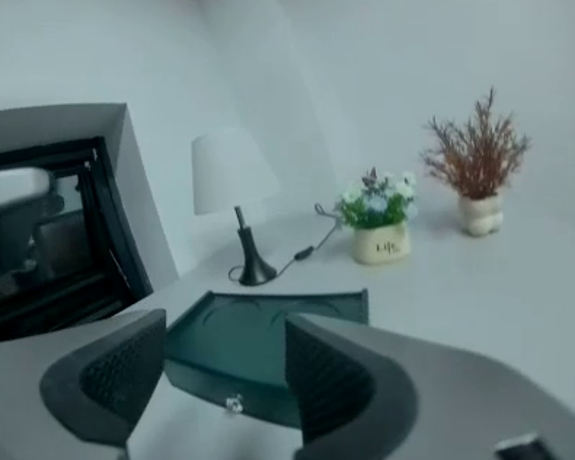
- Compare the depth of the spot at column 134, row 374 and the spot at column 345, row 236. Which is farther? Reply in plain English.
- I'd go with the spot at column 345, row 236.
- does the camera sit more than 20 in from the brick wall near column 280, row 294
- I can't answer that: there isn't a brick wall in the photo.
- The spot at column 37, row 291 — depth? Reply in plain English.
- I'd estimate 28.5 in.
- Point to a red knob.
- This photo doesn't show any red knob.
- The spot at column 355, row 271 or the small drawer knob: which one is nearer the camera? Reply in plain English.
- It's the small drawer knob.
